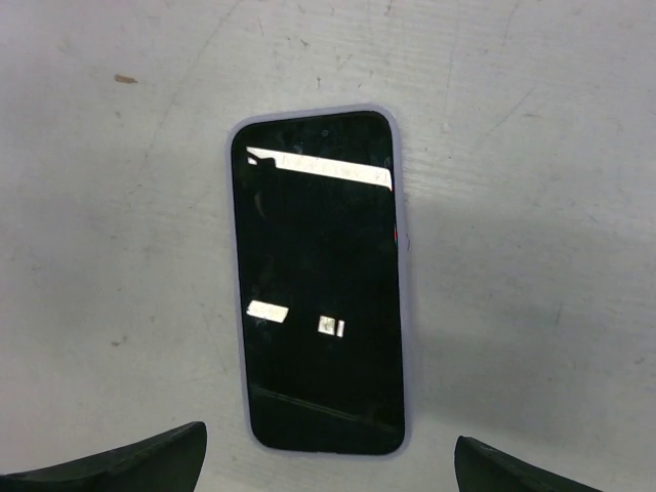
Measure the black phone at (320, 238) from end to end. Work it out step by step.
Physical size: about 15.3 cm
Opposite edges: (312, 115), (334, 453)
Apparent size = sqrt((334 - 312)^2 + (453 - 115)^2) = 339 px
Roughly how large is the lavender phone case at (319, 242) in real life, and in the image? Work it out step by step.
Physical size: about 15.4 cm
Opposite edges: (310, 112), (336, 453)
Apparent size = sqrt((336 - 310)^2 + (453 - 112)^2) = 342 px
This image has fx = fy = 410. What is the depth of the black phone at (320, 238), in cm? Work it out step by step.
Depth = focal length * physical size / apparent size = 410 * 15.3 / 339 = 18.5 cm
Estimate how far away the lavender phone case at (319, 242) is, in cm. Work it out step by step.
Depth = focal length * physical size / apparent size = 410 * 15.4 / 342 = 18.5 cm
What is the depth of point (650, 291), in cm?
15.3
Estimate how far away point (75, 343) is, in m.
0.205
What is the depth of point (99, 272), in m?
0.194
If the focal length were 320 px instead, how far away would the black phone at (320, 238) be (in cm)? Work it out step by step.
Depth = focal length * physical size / apparent size = 320 * 15.3 / 339 = 14.4 cm
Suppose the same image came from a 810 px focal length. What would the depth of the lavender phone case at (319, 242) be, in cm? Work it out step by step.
Depth = focal length * physical size / apparent size = 810 * 15.4 / 342 = 36.5 cm
